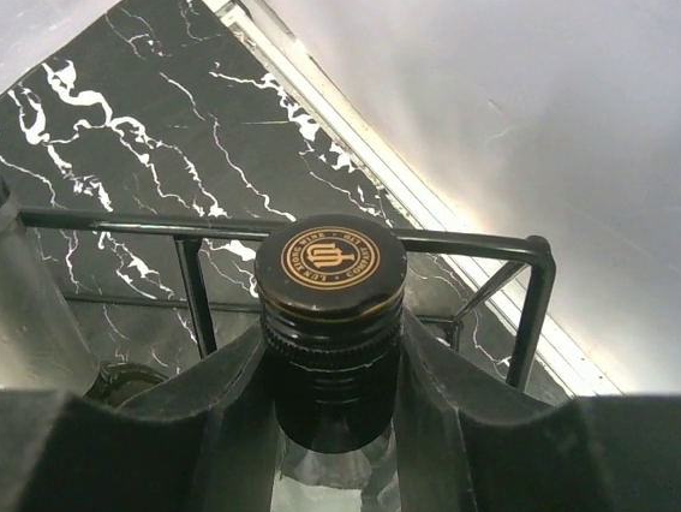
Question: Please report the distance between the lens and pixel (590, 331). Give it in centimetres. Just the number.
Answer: 24.7

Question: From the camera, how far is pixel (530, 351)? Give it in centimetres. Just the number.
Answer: 11.7

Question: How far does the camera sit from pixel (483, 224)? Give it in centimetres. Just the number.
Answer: 27.6

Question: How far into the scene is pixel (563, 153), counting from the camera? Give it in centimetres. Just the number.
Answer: 15.1

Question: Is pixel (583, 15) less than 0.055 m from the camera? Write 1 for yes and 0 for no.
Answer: 0

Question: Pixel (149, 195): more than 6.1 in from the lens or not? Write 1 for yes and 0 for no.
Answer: 1

